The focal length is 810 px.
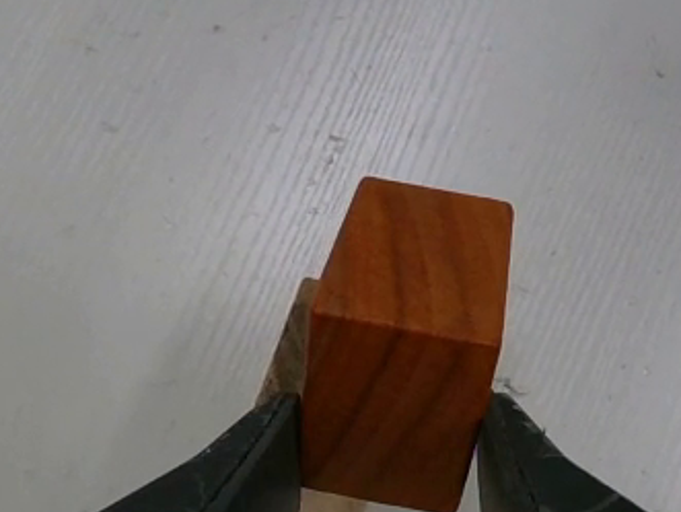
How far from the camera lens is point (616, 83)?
246 millimetres

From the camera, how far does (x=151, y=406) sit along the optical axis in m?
0.232

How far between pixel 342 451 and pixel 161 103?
149 millimetres

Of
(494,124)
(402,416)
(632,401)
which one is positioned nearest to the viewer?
(402,416)

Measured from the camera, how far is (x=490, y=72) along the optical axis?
0.249 metres

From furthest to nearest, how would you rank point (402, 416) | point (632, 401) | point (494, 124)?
point (494, 124) → point (632, 401) → point (402, 416)

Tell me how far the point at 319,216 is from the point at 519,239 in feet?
0.195

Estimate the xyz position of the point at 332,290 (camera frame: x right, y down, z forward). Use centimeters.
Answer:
(-0.1, 0.6, 12.6)

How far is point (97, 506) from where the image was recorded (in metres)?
0.226

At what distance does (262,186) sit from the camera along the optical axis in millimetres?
245

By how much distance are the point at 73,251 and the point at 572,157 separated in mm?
151

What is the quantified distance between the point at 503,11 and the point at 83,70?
129mm

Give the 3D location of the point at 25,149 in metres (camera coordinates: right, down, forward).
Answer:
(-0.093, -0.031, 0.251)

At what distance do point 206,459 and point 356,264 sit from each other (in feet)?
0.131

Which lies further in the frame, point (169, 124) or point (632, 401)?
point (169, 124)

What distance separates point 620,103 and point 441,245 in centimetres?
13.6

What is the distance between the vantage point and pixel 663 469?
219mm

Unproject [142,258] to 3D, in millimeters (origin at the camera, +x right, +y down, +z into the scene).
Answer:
(-57, 1, 242)

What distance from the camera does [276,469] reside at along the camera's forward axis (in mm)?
121

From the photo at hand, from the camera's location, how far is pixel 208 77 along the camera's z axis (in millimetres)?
253

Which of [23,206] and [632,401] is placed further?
[23,206]

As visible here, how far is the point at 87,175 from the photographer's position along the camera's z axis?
0.815ft
